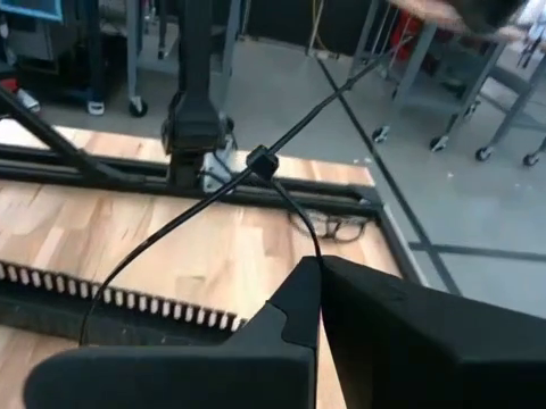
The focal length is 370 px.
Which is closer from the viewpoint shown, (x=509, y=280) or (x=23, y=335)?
(x=23, y=335)

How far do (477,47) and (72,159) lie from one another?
11.735 feet

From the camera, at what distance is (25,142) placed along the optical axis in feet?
2.163

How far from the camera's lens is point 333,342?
89 mm

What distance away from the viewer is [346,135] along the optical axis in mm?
2980

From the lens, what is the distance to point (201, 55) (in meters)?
0.514

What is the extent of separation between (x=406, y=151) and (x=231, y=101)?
4.895 feet

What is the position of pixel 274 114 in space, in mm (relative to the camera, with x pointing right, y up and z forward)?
(15, 738, 3013)

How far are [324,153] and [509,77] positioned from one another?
1.733 m

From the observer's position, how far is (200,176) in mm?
637

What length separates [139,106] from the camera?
2533mm

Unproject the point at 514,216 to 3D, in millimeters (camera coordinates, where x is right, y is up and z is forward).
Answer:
(1719, -85, 2556)

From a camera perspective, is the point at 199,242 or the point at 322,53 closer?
the point at 199,242

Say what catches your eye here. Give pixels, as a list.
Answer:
- thin dark zip tie (215, 194)

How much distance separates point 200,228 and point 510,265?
2.166 m

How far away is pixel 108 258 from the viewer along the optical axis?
0.510 m

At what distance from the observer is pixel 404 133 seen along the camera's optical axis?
327.9 cm

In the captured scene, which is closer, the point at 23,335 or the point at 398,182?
the point at 23,335
